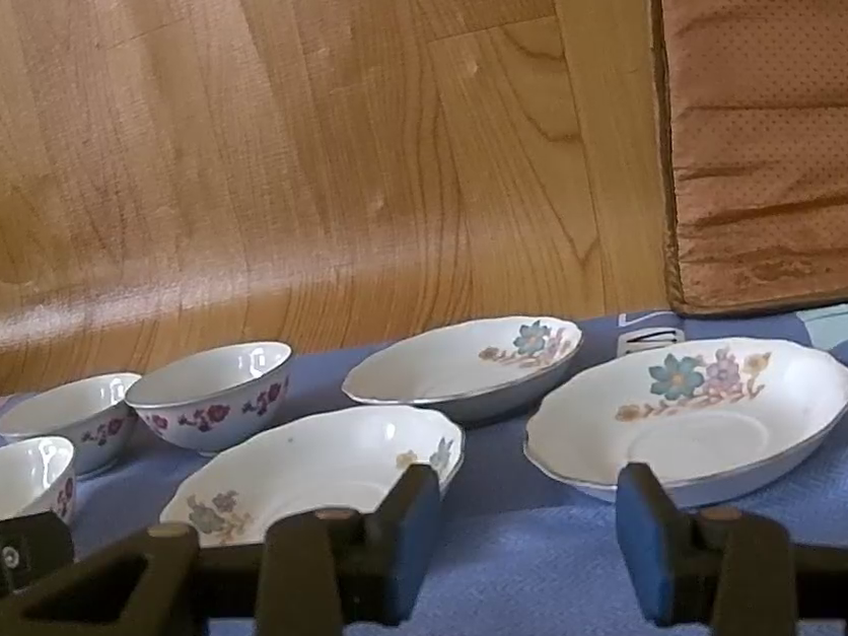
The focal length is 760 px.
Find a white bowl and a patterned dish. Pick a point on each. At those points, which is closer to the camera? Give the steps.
White bowl: at (333, 458), depth ~ 29.5 cm
Patterned dish: at (440, 358), depth ~ 39.7 cm
Compare the depths: 29.5 < 39.7
Closer to the camera: white bowl
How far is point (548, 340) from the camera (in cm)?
38.2
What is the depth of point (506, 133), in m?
0.491
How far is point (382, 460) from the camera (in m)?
0.291
